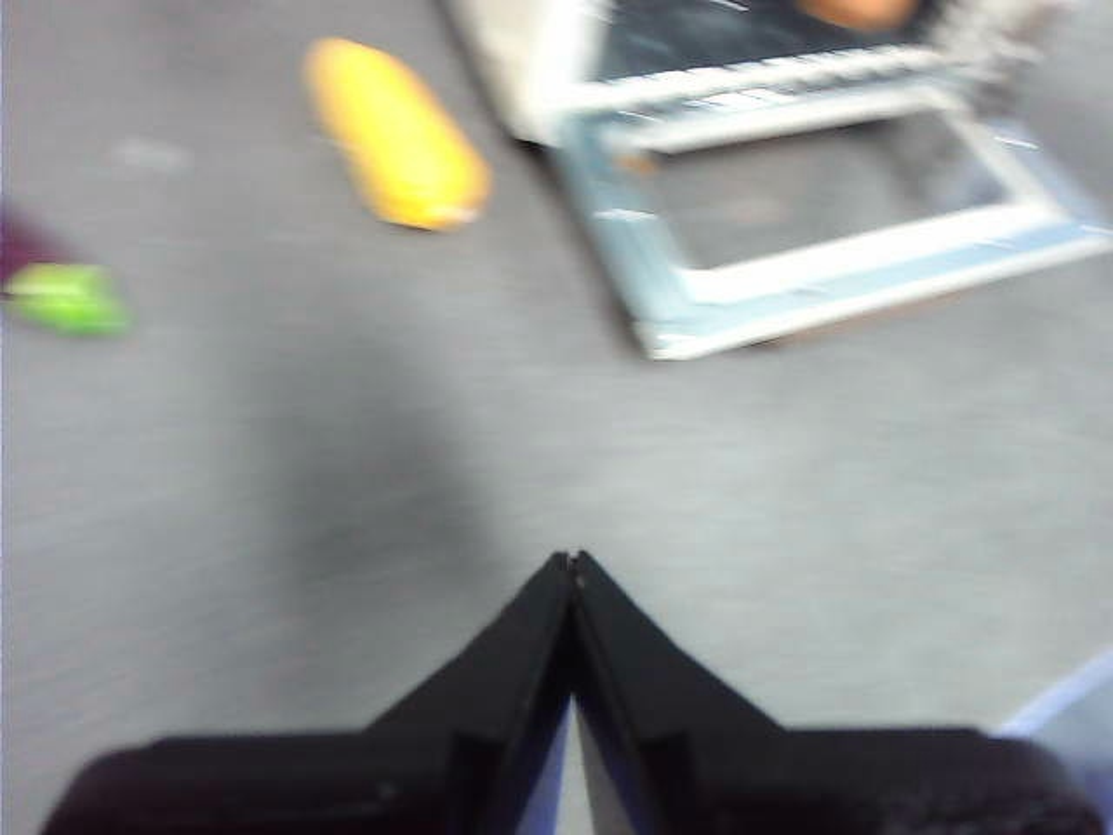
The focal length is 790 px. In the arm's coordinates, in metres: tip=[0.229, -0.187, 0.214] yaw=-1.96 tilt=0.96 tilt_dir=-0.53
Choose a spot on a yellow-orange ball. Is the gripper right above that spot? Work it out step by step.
Yellow-orange ball: pixel (395, 133)
Where the gripper would land: (467, 804)
Offset right in the picture ~ -0.062 m
Offset up in the picture ~ 0.309 m
Picture right, in the arm's axes = (cos(yaw), sin(yaw)) = (cos(-1.96), sin(-1.96)) = (-0.379, -0.925)
Picture up, in the arm's axes = (-sin(yaw), cos(yaw)) = (0.925, -0.379)
Move = offset right * picture right + offset up * picture up = -0.062 * (-0.379, -0.925) + 0.309 * (0.925, -0.379) = (0.309, -0.060) m
Target = tip + move = (0.229, -0.187) + (0.309, -0.060) = (0.538, -0.247) m
Distance to move = sqrt(0.309**2 + (-0.060)**2) = 0.315 m
Lined up (within 0.02 m)? 0.315 >= 0.02, so no
